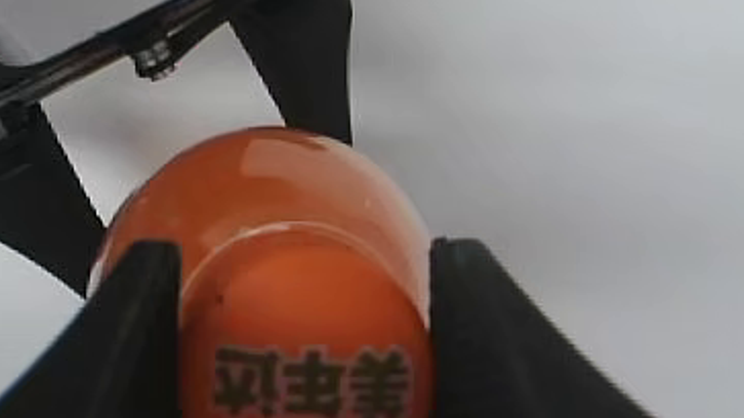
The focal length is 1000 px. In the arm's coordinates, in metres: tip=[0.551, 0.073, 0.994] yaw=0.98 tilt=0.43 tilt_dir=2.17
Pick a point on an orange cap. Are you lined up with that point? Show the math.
Orange cap: at (308, 378)
Spot straight below the gripper: (308, 320)
Gap right in the picture ≈ -0.002 m
Gap up in the picture ≈ -0.003 m
Picture right, in the arm's axes = (cos(yaw), sin(yaw)) = (cos(0.98), sin(0.98)) = (0.557, 0.830)
Picture up, in the arm's axes = (-sin(yaw), cos(yaw)) = (-0.830, 0.557)
Move = gap right * picture right + gap up * picture up = -0.002 * (0.557, 0.830) + (-0.003) * (-0.830, 0.557) = (0.001, -0.003) m
Target = tip + move = (0.551, 0.073) + (0.001, -0.003) = (0.552, 0.070) m
Length of the move = sqrt(0.001^2 + (-0.003)^2) = 0.003 m
Lined up (within 0.02 m)? 0.003 < 0.02, so yes
